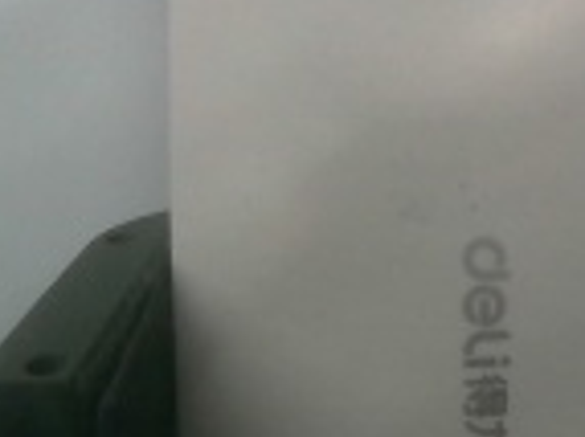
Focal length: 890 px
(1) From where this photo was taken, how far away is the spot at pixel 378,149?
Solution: 8.9 cm
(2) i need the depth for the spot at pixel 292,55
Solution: 8.9 cm
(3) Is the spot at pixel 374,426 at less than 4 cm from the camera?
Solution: No
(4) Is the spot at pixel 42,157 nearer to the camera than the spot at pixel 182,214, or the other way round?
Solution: The spot at pixel 182,214
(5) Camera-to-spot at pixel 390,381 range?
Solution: 9.0 cm
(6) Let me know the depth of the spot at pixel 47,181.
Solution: 11.4 cm
